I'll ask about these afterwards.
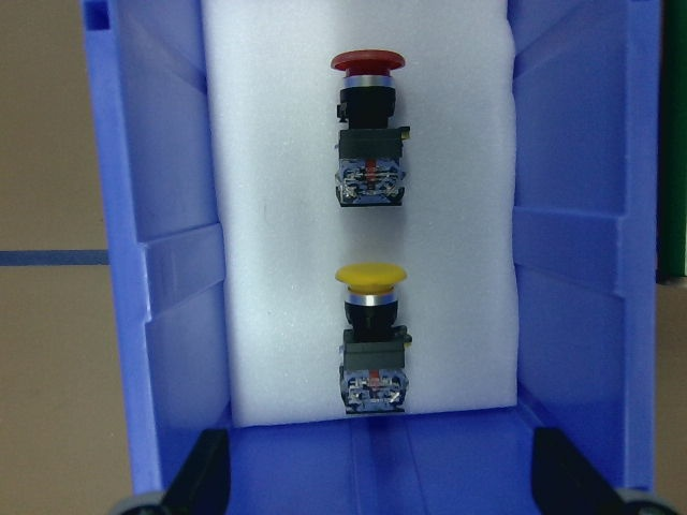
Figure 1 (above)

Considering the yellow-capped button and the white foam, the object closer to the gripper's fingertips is the yellow-capped button.
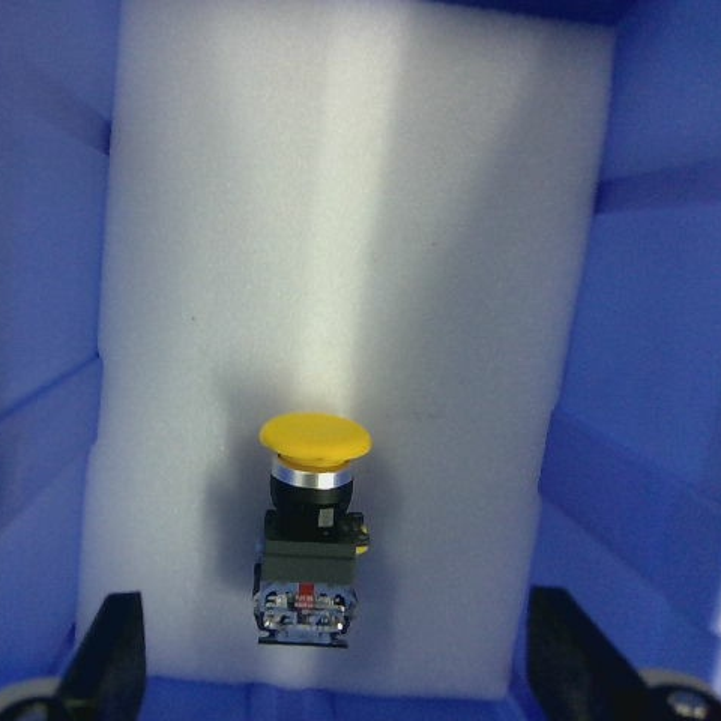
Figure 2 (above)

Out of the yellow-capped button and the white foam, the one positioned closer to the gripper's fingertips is the yellow-capped button.
